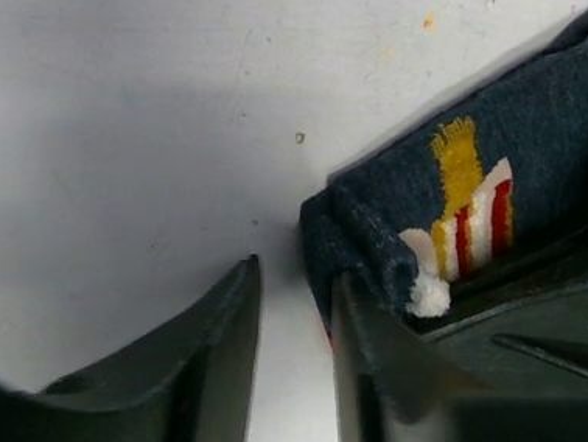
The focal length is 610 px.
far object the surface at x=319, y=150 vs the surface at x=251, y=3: The surface at x=319, y=150.
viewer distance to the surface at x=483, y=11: 15.5 cm.
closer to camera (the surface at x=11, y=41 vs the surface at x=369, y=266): The surface at x=11, y=41.
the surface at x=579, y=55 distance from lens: 17.0 cm.
